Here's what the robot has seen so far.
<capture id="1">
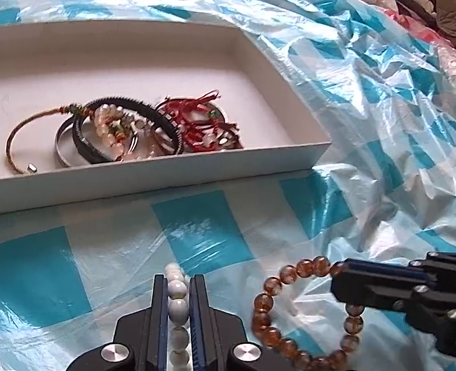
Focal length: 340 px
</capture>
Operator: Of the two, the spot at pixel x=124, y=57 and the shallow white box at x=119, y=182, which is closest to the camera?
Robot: shallow white box at x=119, y=182
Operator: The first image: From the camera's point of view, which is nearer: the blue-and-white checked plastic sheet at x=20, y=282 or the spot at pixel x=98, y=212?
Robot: blue-and-white checked plastic sheet at x=20, y=282
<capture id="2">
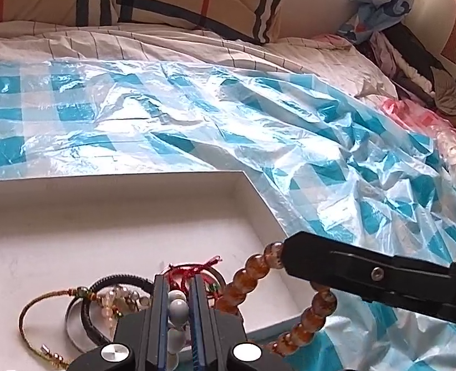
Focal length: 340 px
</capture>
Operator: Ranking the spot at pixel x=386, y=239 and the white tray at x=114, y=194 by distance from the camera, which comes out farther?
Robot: spot at pixel x=386, y=239
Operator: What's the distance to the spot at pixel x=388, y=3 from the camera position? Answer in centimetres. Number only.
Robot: 122.2
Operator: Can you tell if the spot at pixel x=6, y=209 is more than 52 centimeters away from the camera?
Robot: No.
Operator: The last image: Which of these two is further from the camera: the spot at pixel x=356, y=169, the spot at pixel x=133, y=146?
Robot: spot at pixel x=356, y=169
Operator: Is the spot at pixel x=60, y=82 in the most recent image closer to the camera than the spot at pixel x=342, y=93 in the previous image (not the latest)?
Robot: No.
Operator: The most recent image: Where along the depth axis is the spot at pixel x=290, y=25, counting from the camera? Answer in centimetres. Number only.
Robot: 120.7
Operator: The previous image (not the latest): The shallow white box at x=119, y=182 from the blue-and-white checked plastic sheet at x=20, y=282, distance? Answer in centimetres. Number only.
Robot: 8.5
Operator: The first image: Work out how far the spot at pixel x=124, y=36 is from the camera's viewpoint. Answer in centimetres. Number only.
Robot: 31.0
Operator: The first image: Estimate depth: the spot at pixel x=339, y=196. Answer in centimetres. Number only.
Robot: 29.2
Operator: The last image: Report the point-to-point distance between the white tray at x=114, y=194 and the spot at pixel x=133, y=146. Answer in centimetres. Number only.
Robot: 12.6
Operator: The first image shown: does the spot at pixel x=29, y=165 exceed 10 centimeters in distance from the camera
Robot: Yes.
